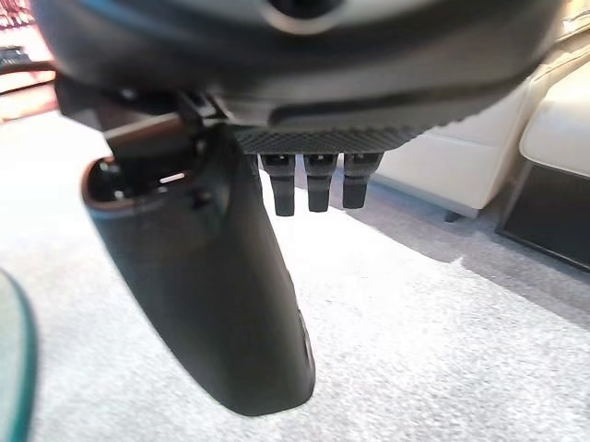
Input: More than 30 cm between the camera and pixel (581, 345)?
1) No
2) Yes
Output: 2)
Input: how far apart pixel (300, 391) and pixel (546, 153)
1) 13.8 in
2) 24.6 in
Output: 2)
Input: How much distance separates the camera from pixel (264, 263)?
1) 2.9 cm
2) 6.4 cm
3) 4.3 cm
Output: 2)
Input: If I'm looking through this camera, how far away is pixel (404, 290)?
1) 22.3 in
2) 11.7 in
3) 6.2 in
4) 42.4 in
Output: 1)
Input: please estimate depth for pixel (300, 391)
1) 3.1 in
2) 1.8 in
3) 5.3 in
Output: 1)
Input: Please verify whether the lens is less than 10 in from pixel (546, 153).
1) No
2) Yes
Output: 1)
